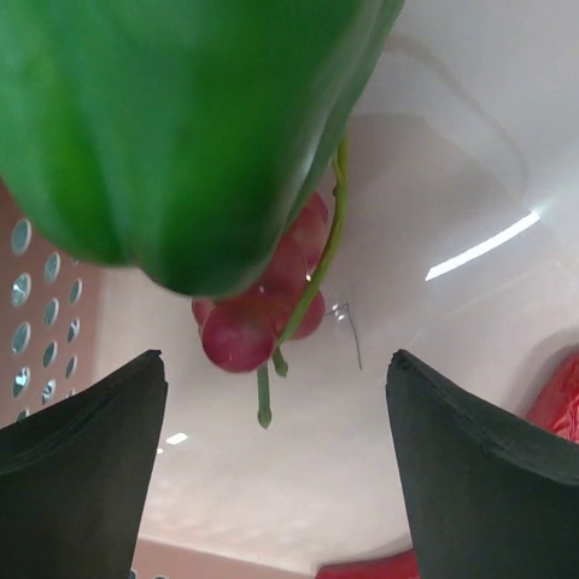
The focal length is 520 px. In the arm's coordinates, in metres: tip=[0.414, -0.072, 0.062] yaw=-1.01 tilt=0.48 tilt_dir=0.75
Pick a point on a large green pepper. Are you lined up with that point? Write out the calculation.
Large green pepper: pixel (168, 121)
Where the gripper would land: (285, 300)
Error right in the picture ≈ -0.008 m
Error up in the picture ≈ 0.070 m
Picture right, in the arm's axes = (cos(yaw), sin(yaw)) = (cos(-1.01), sin(-1.01)) = (0.532, -0.847)
Picture up, in the arm's axes = (-sin(yaw), cos(yaw)) = (0.847, 0.532)
Move = error right × picture right + error up × picture up = -0.008 × (0.532, -0.847) + 0.070 × (0.847, 0.532) = (0.055, 0.044) m
Target = tip + move = (0.414, -0.072) + (0.055, 0.044) = (0.469, -0.028) m
Length of the move = √(0.055² + 0.044²) = 0.070 m
Lined up (within 0.02 m)? 0.070 ≥ 0.02, so no
